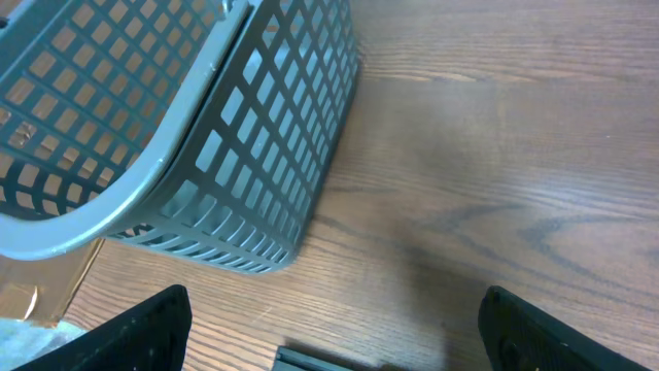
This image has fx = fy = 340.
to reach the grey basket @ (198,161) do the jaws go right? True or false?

False.

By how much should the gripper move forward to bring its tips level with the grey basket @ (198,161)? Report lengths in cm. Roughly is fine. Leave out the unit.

11

